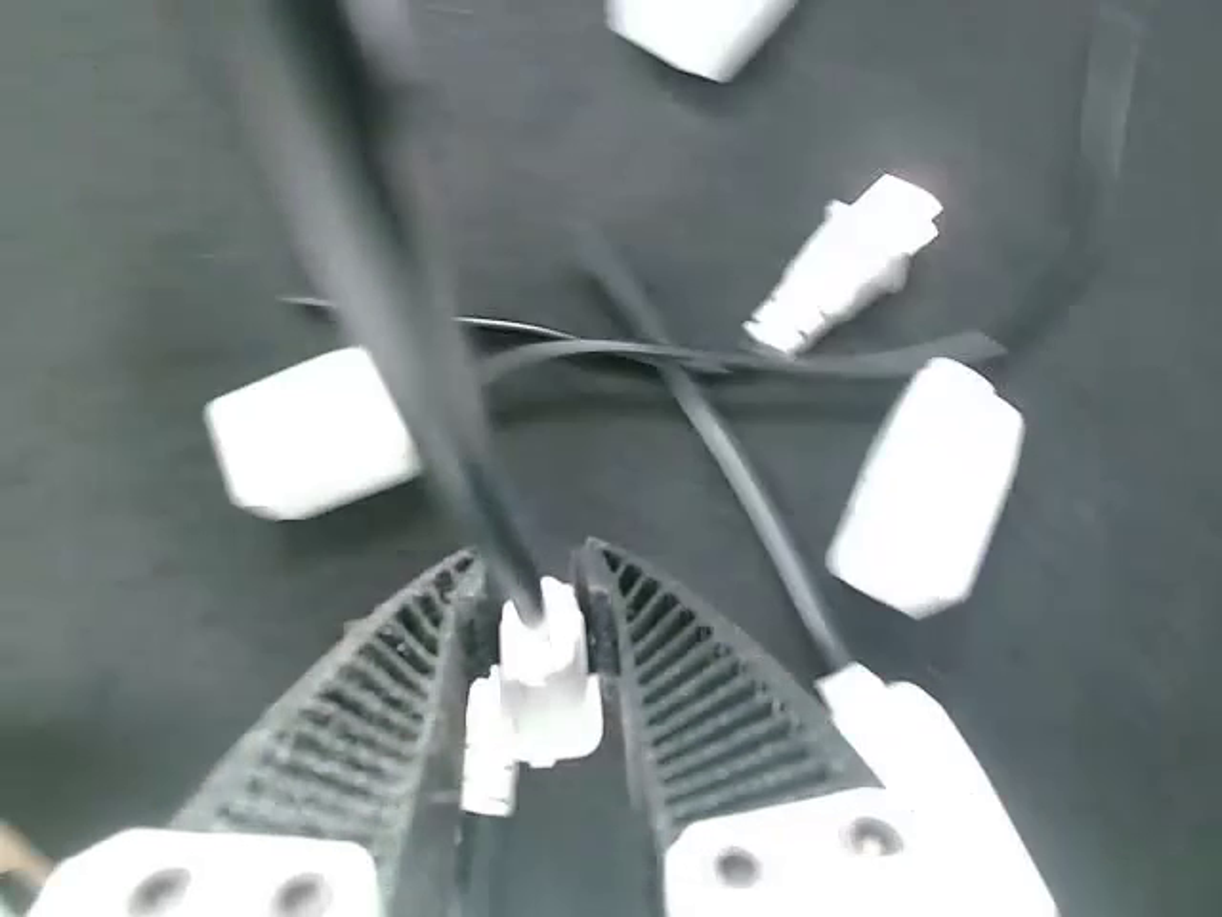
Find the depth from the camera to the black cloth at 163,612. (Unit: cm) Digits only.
22
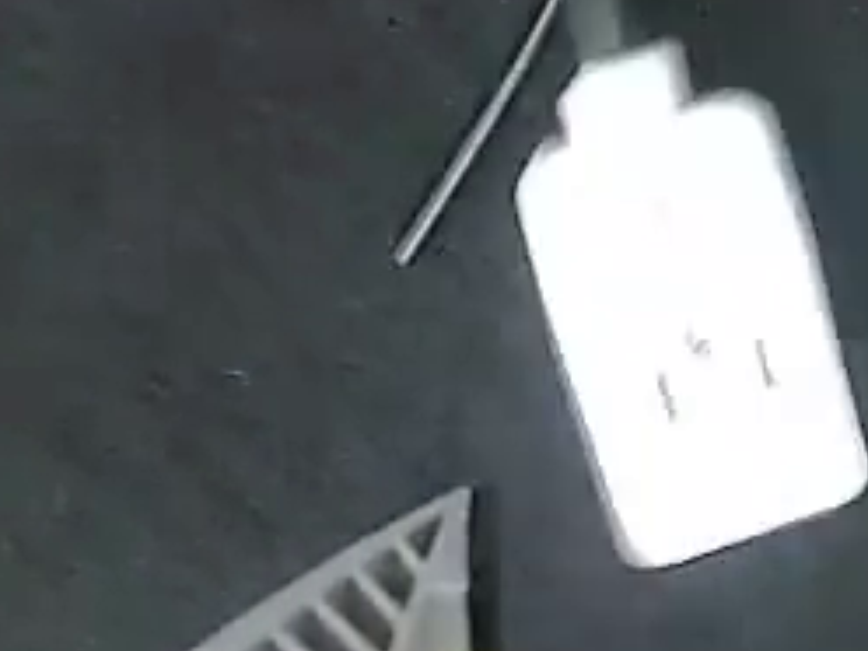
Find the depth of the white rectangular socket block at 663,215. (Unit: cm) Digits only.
19
